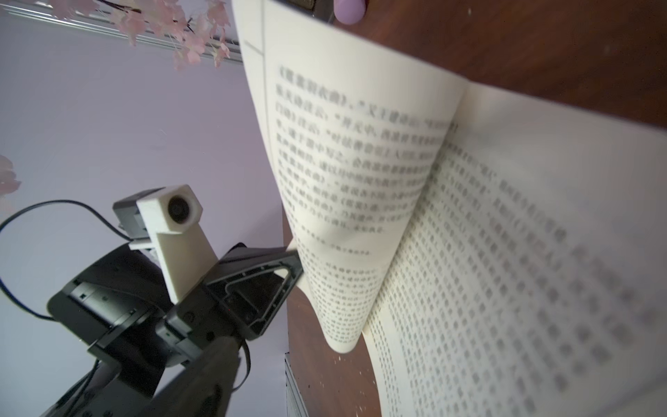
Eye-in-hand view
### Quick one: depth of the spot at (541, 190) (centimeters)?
8.4 centimeters

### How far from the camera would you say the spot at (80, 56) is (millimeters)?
466 millimeters

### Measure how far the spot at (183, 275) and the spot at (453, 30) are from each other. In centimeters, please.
24.4 centimeters

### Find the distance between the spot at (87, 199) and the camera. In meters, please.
0.466 meters

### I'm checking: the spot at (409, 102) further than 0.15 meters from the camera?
nope

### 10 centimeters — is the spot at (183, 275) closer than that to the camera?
nope

